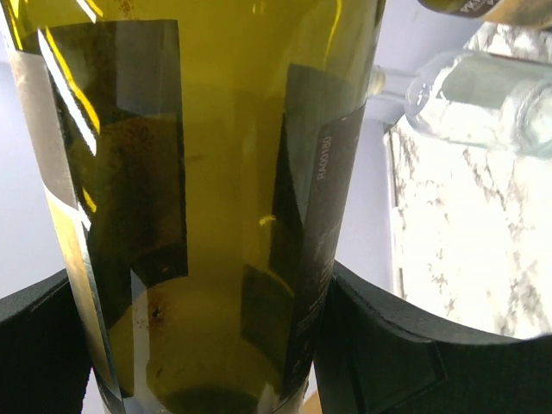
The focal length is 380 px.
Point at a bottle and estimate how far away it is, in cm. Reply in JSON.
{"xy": [488, 101], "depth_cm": 36.0}
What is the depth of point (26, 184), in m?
0.682
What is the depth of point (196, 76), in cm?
5.6
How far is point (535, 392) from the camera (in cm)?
4.2
